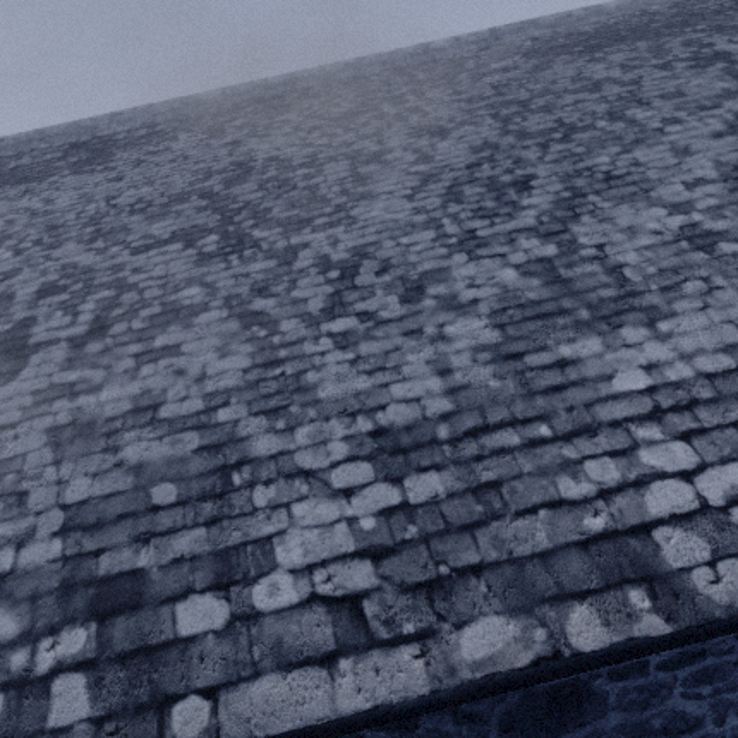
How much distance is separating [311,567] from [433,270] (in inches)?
128

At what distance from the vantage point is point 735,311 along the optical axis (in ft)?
17.0

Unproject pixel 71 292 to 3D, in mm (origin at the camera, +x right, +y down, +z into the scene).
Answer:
(-3378, -862, 5889)

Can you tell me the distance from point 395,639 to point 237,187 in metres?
5.84

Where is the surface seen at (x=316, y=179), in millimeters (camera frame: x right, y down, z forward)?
(-712, -2425, 7115)

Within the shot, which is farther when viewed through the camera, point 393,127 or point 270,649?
point 393,127

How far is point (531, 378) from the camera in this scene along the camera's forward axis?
188 inches

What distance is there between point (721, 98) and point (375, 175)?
4460 mm

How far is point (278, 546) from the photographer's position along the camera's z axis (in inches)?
151

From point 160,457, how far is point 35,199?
5376 millimetres

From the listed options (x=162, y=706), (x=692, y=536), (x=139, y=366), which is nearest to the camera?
(x=162, y=706)

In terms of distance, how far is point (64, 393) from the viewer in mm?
4830

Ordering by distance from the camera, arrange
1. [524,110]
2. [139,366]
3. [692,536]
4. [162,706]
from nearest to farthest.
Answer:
1. [162,706]
2. [692,536]
3. [139,366]
4. [524,110]

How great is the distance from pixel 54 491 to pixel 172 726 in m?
2.08

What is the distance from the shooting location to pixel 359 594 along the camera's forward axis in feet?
11.9

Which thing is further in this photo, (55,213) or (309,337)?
(55,213)

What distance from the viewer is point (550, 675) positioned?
3.38 meters

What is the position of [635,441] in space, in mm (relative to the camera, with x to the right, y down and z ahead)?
(1964, 556, 4355)

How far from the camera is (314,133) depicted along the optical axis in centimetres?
802

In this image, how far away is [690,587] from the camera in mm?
3634

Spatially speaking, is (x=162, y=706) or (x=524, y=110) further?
(x=524, y=110)

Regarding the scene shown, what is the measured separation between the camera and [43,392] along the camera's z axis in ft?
16.0

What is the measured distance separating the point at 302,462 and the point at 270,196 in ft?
13.1
